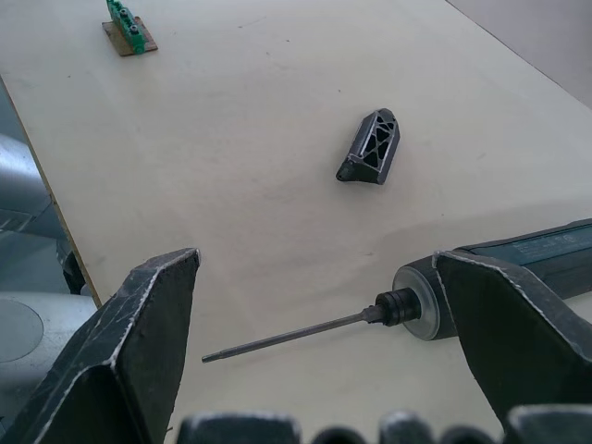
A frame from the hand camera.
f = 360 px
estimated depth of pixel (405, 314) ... 6.1in
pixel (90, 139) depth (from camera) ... 8.0in
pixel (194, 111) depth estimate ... 9.0in
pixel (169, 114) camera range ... 8.8in
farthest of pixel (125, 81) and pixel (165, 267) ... pixel (125, 81)
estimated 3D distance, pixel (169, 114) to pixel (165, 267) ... 6.7in
